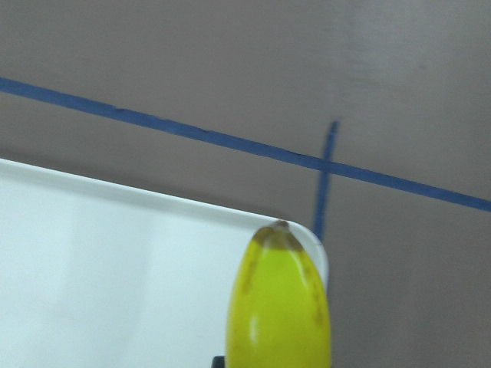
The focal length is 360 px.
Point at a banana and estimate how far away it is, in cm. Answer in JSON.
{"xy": [278, 322], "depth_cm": 10.5}
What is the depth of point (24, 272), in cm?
24.1
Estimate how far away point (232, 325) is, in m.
0.109
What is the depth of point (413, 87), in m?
0.313
